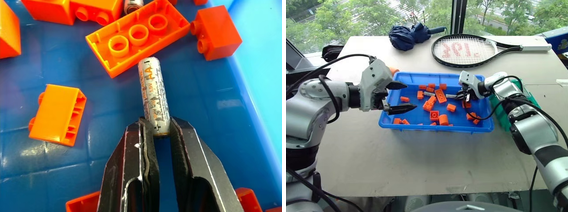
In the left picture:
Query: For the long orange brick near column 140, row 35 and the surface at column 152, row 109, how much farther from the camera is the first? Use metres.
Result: 0.023 m
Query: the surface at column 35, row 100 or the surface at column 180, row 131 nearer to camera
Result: The surface at column 180, row 131
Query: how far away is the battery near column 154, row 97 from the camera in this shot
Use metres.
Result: 0.095 m
